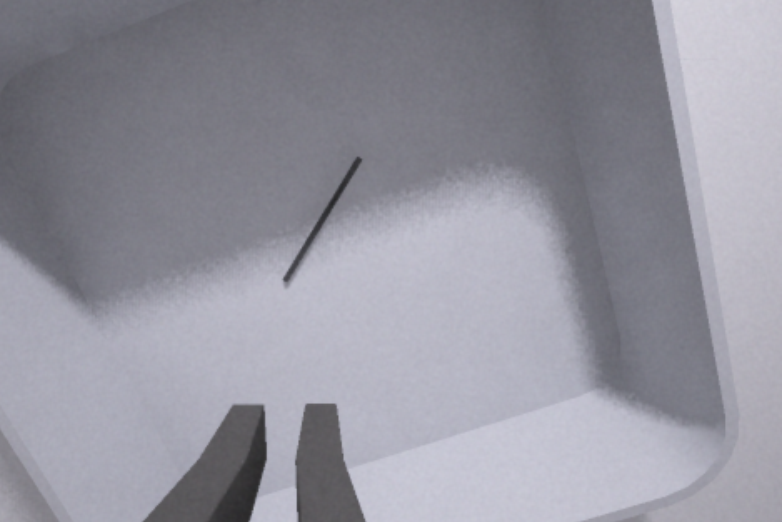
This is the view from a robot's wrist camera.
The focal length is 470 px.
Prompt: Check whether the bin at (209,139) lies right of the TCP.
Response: No

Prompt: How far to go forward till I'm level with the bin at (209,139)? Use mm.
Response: 136 mm

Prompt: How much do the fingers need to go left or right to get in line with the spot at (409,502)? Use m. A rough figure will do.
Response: Right by 0.04 m

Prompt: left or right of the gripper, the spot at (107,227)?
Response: Left

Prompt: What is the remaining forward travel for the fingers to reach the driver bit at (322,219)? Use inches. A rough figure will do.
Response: 5 in

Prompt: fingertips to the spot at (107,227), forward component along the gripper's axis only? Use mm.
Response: 135 mm

